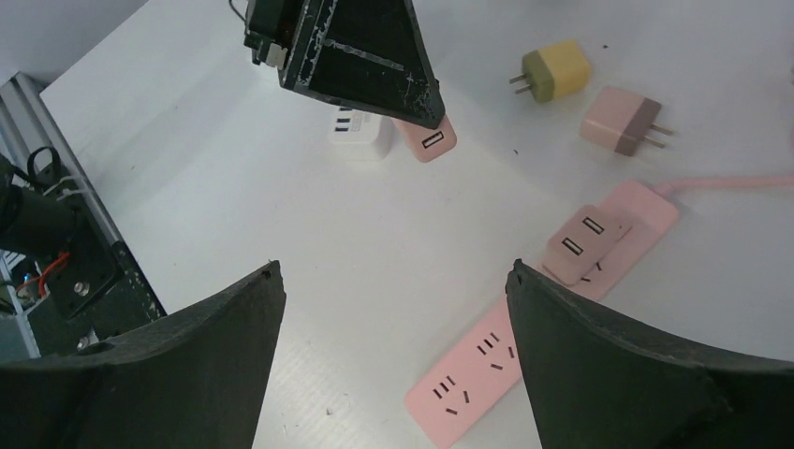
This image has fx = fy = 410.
If you stood in front of the camera looking at it, would the plug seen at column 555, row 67 be on your left?
yes

From the camera's view, if the gripper moved a little leftward, would the space between it and the pink power strip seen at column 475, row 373 get smaller or larger?
larger

If you index the photo as a matrix with rows counted from the top, does the pink power strip sit in a later row than the plug?
yes

Is the plug in the direction the gripper goes when it moves left in the camera image?
no

To bring the pink power strip within the gripper's grasp, should the gripper travel toward the camera image's right side?
yes

